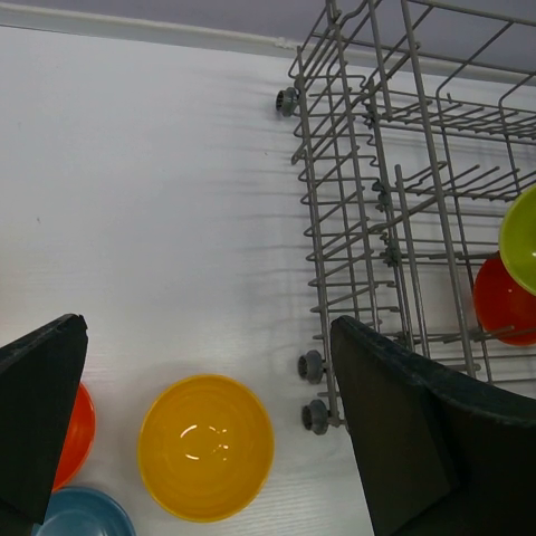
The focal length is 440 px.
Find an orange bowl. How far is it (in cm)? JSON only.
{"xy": [83, 421], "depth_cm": 38.3}
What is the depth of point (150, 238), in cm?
47.9
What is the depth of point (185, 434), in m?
0.416
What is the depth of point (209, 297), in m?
0.477
